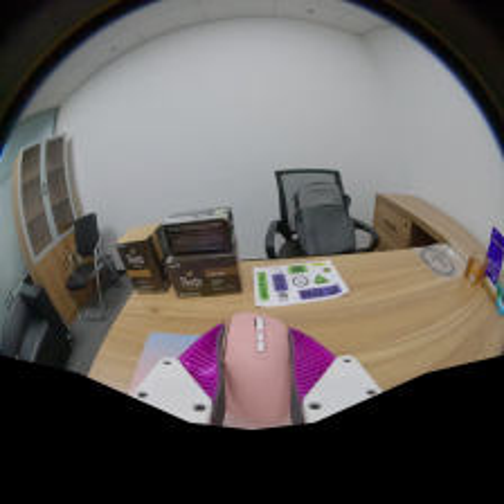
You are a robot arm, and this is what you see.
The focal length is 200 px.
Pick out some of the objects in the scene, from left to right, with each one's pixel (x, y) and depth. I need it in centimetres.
- brown cardboard box: [142, 250], 37.9 cm
- blue pink mouse pad: [158, 345], 30.1 cm
- brown cardboard box: [192, 275], 38.8 cm
- white sticker sheet: [300, 282], 43.1 cm
- black office chair: [318, 199], 101.5 cm
- gray backpack: [322, 221], 99.6 cm

